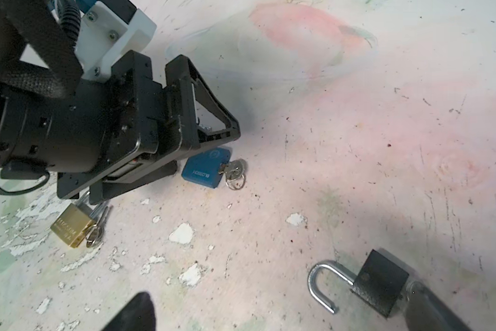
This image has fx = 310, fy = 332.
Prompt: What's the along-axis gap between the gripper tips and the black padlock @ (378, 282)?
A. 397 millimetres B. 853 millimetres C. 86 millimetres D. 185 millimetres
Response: C

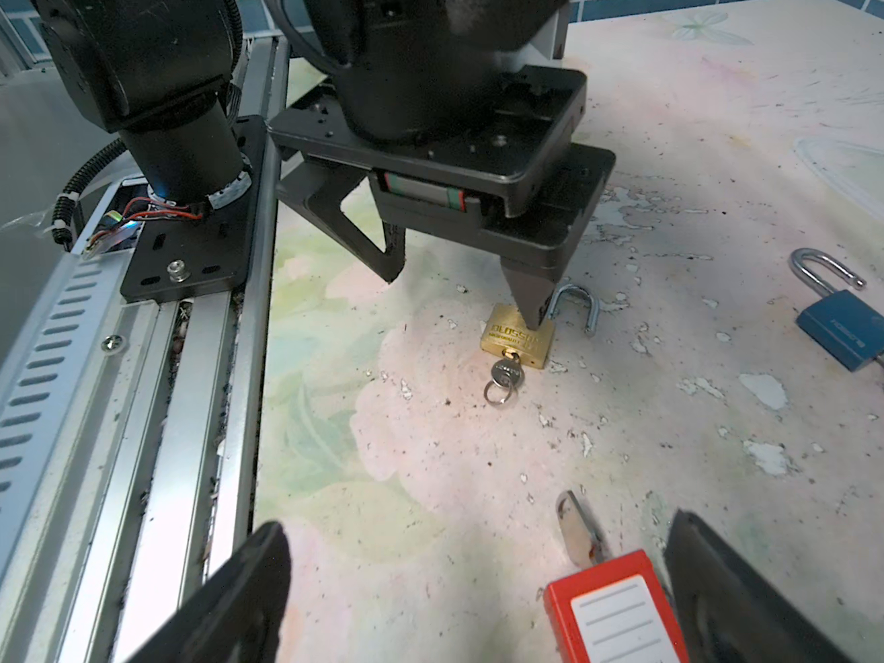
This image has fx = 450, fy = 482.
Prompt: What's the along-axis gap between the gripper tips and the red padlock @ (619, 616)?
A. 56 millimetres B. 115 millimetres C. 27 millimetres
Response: C

